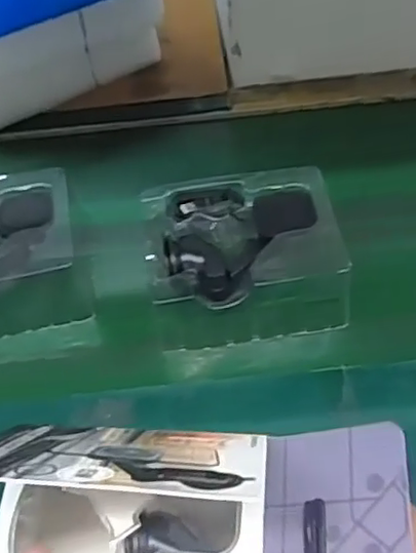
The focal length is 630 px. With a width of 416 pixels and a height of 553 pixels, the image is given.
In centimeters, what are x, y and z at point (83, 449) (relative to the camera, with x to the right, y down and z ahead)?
(-8.2, 11.6, 40.9)

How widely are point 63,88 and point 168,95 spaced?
14.4 cm

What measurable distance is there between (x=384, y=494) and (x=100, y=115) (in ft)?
2.182

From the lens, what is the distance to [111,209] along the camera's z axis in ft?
2.567

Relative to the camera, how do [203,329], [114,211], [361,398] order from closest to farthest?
[361,398] < [203,329] < [114,211]

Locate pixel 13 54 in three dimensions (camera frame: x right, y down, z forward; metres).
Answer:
(-0.242, -0.274, 0.803)

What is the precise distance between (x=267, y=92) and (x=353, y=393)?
46.8cm

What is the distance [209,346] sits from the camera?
0.645 m

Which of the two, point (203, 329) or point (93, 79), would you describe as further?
point (93, 79)

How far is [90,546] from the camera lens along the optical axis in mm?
488

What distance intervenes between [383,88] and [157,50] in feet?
1.055

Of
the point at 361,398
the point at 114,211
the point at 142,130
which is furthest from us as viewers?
the point at 142,130

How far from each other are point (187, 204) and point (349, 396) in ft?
0.843

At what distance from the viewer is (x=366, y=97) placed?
0.863 m

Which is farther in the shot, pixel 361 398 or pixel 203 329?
pixel 203 329

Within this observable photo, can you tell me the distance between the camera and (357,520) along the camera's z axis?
0.401 metres

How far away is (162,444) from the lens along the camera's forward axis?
0.433 metres

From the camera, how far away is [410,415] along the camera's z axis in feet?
1.874

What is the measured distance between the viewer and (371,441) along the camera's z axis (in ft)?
1.396

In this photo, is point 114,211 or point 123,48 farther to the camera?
point 123,48

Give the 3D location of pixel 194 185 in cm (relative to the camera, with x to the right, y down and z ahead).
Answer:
(-1.4, -9.5, 67.7)

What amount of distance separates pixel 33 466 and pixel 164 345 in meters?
0.285

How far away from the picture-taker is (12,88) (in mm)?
836
